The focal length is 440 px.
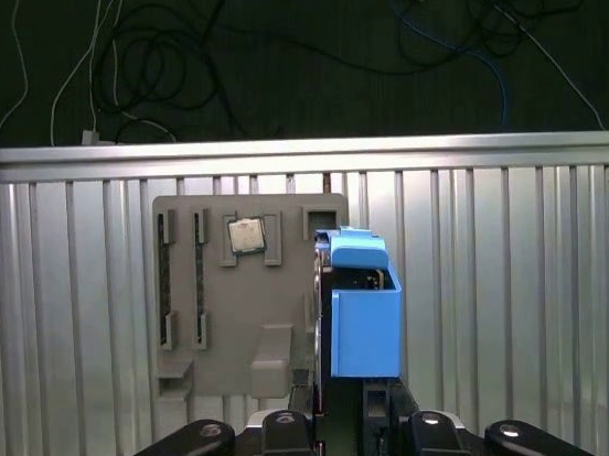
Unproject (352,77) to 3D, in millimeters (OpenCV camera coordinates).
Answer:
(146, -456, 1304)

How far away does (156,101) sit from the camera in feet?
4.30

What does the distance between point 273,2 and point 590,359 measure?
4.026 feet

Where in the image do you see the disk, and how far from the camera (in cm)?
[364, 313], 12.3 cm

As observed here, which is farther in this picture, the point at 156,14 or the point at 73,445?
the point at 156,14

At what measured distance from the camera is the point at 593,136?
0.47m

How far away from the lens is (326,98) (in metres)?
1.31

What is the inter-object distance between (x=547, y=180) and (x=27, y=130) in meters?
1.41

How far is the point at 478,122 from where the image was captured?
1.31 metres

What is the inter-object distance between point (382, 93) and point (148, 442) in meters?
1.12

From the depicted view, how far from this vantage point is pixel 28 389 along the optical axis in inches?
19.30

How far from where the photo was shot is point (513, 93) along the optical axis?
4.290 ft

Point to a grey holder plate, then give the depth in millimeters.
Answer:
[224, 313], 477 millimeters

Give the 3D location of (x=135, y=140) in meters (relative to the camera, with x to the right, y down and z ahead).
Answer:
(-0.505, -0.263, 1.316)

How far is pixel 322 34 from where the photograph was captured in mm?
1295

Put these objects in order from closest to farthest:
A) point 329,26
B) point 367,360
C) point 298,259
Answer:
point 367,360, point 298,259, point 329,26

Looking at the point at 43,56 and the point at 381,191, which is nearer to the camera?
the point at 381,191

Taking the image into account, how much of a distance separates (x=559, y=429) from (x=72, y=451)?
55.1 cm

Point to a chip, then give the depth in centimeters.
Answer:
(247, 235), 46.1 centimeters

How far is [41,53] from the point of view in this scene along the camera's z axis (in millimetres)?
1318
